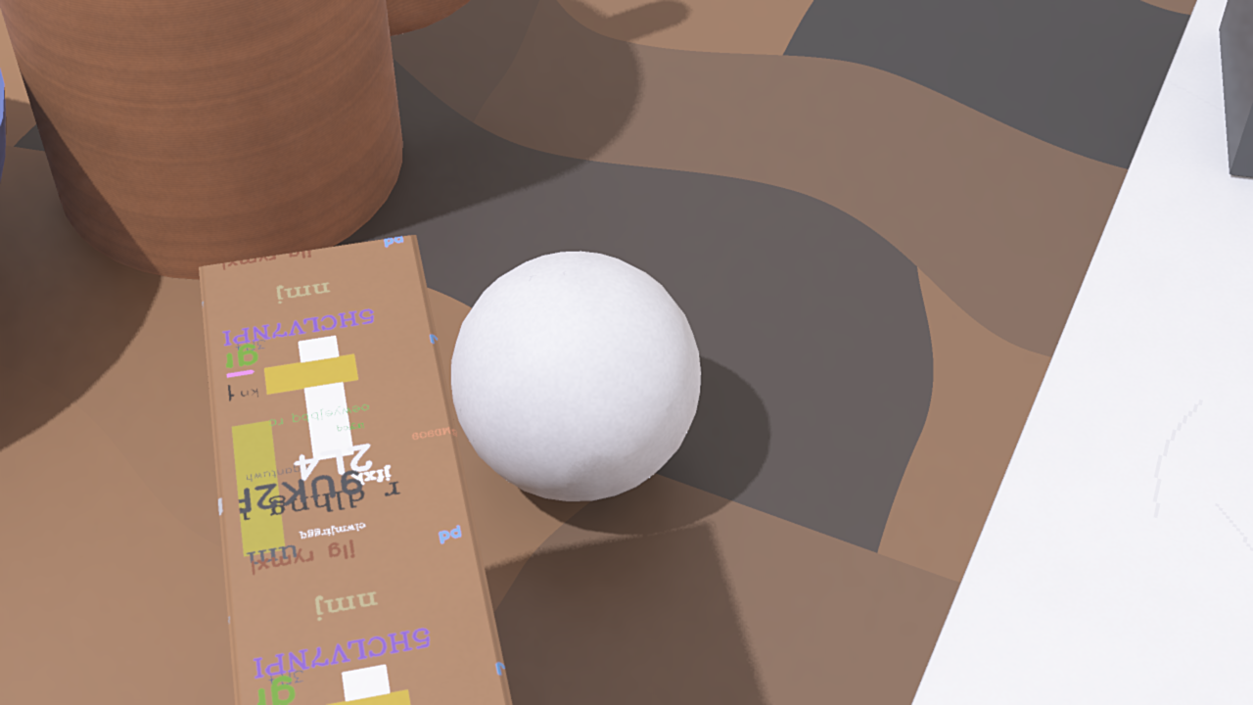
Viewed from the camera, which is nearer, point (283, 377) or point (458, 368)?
point (283, 377)

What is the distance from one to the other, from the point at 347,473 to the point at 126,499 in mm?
120

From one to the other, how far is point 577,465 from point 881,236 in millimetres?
102

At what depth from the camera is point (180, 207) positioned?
34.0 cm

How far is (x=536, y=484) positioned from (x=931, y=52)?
162 mm

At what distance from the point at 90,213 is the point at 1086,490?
0.645 ft

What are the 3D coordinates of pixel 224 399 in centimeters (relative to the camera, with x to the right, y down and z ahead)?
(-4.9, 0.6, 22.0)

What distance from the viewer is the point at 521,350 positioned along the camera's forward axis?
0.289 metres

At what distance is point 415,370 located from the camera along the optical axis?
22.3 cm

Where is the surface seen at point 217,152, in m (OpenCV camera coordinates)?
(-0.076, -0.037, 0.332)

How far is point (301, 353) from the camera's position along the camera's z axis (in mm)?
225

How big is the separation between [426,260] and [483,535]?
0.070 meters

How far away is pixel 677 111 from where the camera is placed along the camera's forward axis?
39.0 centimetres

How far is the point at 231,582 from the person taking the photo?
7.92 inches

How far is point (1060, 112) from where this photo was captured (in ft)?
1.280

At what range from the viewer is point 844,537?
312mm

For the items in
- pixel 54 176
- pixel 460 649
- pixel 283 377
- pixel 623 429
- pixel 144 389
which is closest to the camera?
pixel 460 649

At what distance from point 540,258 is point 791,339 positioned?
0.063 meters

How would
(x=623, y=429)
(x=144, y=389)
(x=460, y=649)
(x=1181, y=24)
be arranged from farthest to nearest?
(x=1181, y=24), (x=144, y=389), (x=623, y=429), (x=460, y=649)

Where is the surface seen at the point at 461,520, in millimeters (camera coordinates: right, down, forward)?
(-19, 19, 207)

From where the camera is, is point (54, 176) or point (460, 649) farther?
point (54, 176)

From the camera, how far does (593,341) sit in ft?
0.944

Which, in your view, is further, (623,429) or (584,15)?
(584,15)
